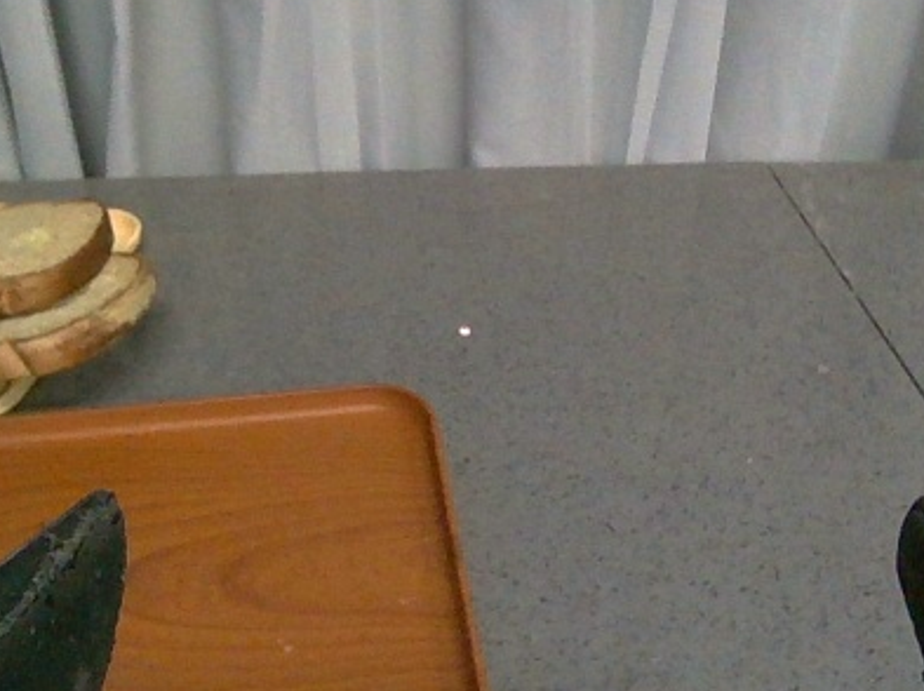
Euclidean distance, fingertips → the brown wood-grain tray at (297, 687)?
approximately 11.0 inches
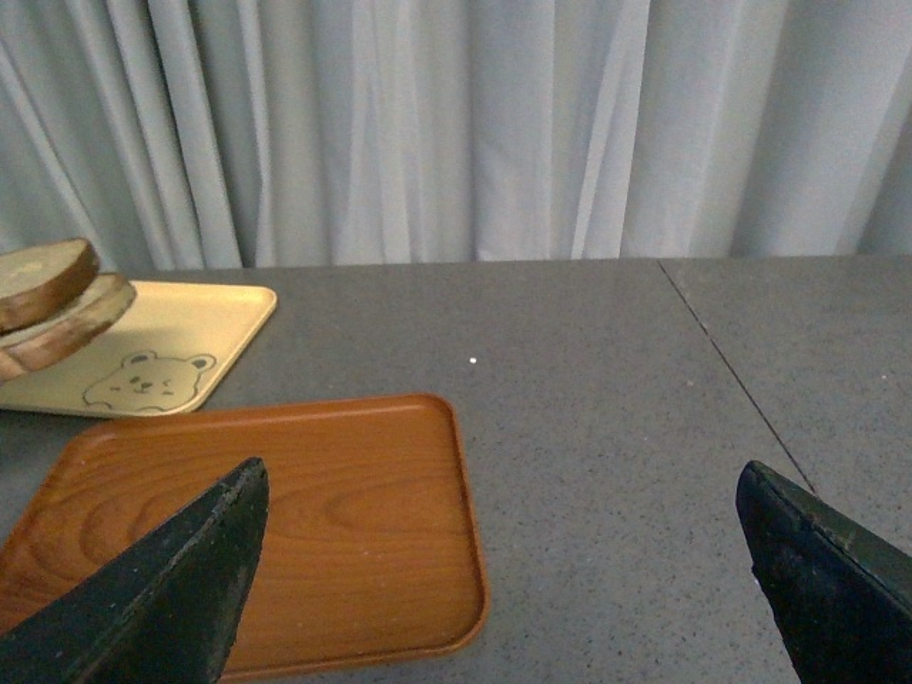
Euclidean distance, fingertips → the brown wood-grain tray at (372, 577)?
approximately 11.0 inches
